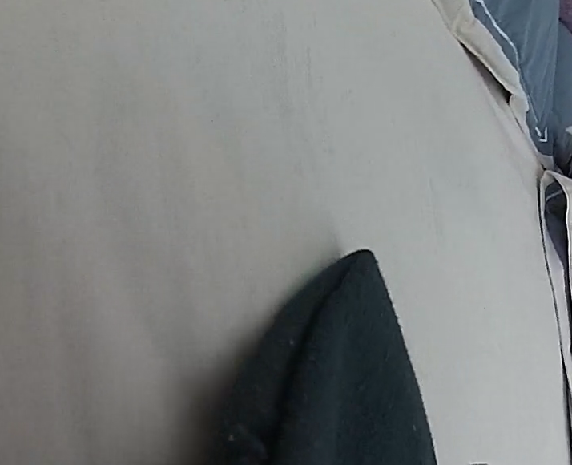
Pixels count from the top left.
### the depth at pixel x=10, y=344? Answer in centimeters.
~7.1 centimeters

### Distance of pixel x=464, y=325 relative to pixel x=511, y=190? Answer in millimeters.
~240 millimeters

